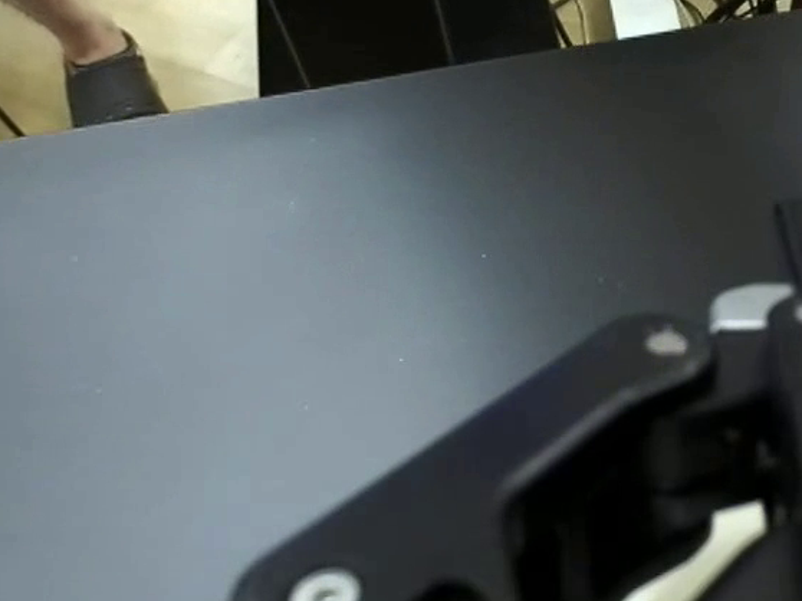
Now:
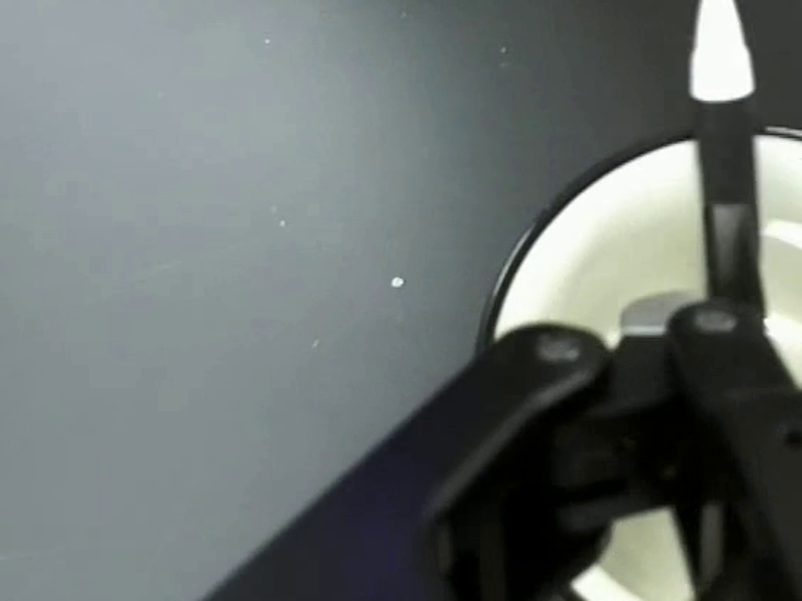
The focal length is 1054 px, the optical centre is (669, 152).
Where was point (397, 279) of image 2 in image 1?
hidden
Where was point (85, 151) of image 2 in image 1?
[240, 458]
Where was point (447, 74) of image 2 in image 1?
hidden
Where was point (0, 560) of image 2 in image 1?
out of view
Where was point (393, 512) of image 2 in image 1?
on the gripper
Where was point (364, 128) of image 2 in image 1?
hidden
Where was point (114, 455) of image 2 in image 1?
out of view
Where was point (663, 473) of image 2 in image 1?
on the gripper
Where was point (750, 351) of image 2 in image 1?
on the gripper
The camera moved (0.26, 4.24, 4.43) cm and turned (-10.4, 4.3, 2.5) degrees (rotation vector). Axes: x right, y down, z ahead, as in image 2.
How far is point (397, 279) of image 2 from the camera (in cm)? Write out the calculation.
In image 1: hidden, so can't triangulate
Depth ~ 27.4 cm
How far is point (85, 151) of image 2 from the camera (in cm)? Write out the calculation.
In image 1: (240, 458)
Lens distortion: small
With the camera's turn undone = (240, 458) rotated by (10.4, -4.3, -2.5) degrees = (172, 285)
Disparity in y = 285 - 151 = 134 px
Pixels from centre = 285 - 152 = 133 px
Depth = (focal length * move down - pixels from centre * move ahead) / disparity = (1054 * 4.24 - 133 * 4.43) / 134 = (4468.96 - 589.19) / 134 = 3879.77 / 134 = 29.0 cm
